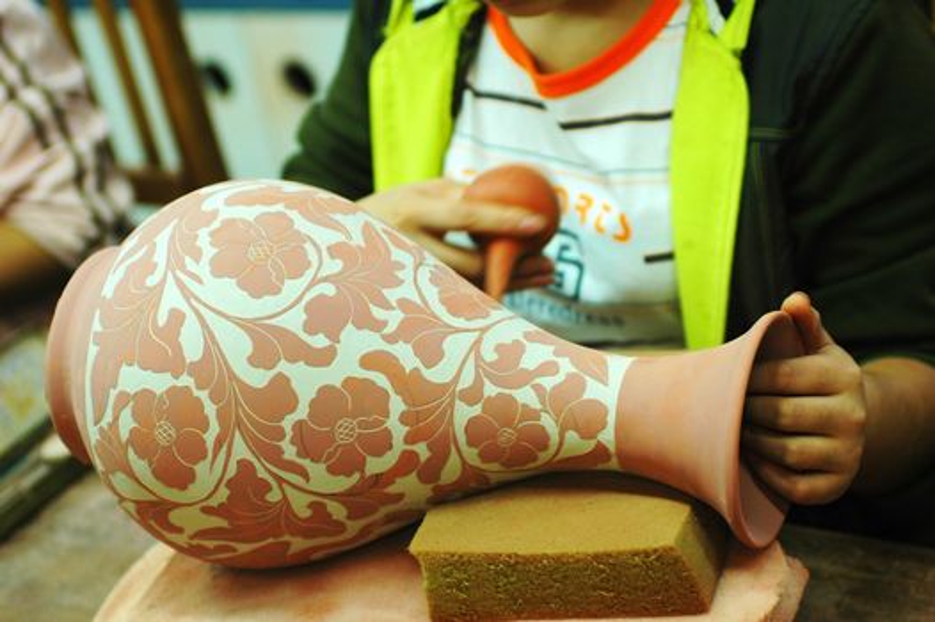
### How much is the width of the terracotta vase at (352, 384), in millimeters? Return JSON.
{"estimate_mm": 144}

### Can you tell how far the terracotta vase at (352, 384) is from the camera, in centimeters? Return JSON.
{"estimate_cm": 74.1}

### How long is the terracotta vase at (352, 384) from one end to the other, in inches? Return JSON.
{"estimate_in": 11.8}

